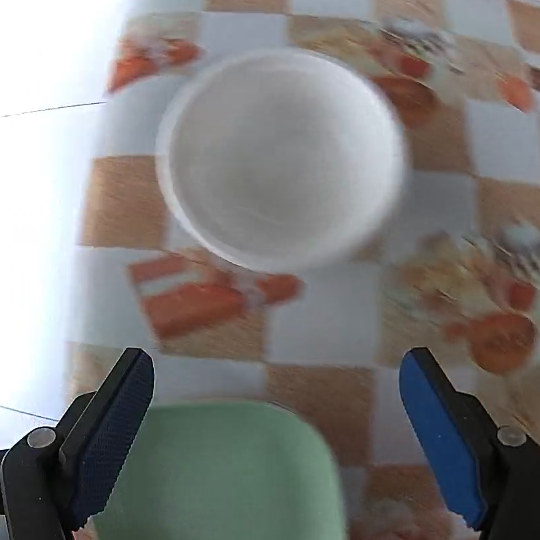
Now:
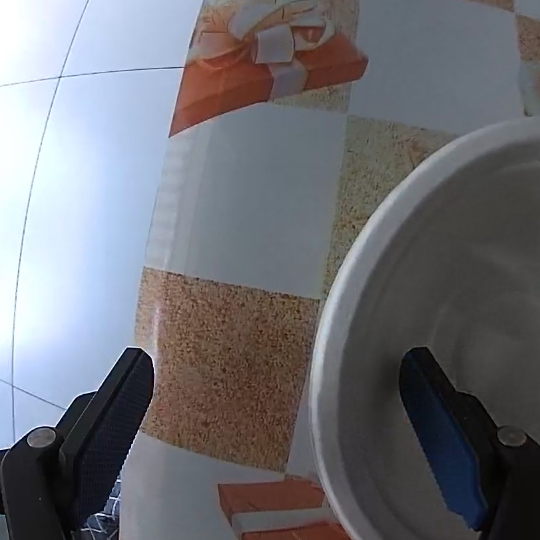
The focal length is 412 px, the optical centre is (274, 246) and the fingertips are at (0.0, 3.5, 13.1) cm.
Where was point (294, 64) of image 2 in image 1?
[164, 56]
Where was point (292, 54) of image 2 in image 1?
[164, 52]
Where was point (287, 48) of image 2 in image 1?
[162, 50]
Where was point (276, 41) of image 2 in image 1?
[156, 48]
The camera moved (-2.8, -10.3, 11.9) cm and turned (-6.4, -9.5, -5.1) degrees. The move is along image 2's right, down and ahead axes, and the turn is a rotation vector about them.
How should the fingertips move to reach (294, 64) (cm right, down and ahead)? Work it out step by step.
Match in image 1: (164, 56)
Lens distortion: too large to triangulate
Estimated depth ≈ 13.6 cm
Right of the camera ≈ 0.7 cm
Down from the camera ≈ -6.5 cm
Offset = (right, down, depth) - fingertips = (0.7, -6.5, 13.6) - (0.0, 3.5, 13.1) = (0.7, -10.0, 0.5) cm
Between the fingers? no
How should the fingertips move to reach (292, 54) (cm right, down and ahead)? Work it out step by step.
Match in image 1: (164, 52)
Lens distortion: too large to triangulate
Estimated depth ≈ 13.7 cm
Right of the camera ≈ 0.7 cm
Down from the camera ≈ -6.9 cm
Offset = (right, down, depth) - fingertips = (0.7, -6.9, 13.7) - (0.0, 3.5, 13.1) = (0.7, -10.4, 0.6) cm
Between the fingers? no
